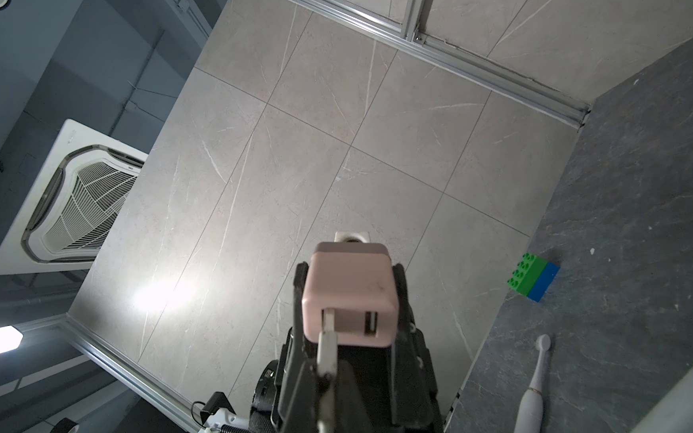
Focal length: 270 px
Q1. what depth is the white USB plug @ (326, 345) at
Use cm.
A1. About 8.8 centimeters

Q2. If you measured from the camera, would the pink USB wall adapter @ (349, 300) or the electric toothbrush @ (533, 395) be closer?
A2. The pink USB wall adapter

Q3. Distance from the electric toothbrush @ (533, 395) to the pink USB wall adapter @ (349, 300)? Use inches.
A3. About 15.9 inches

